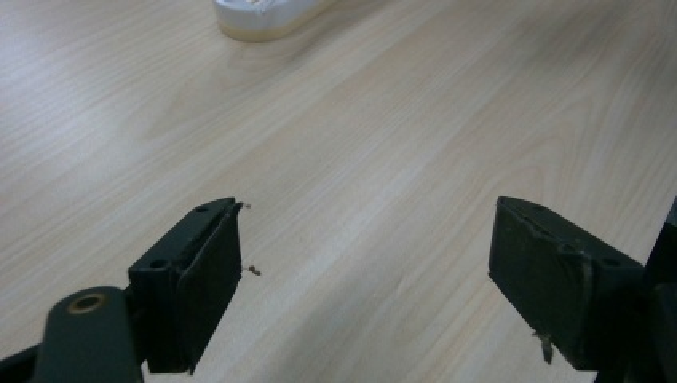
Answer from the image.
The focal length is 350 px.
Compare the surface at (120, 110) with the surface at (150, 211): which one is closer to the camera? -> the surface at (150, 211)
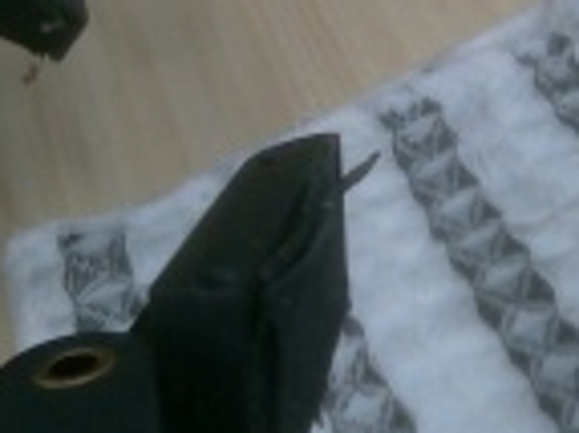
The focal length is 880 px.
Compare the surface at (103, 119) with the surface at (556, 422): which one is closer to the camera? -> the surface at (556, 422)
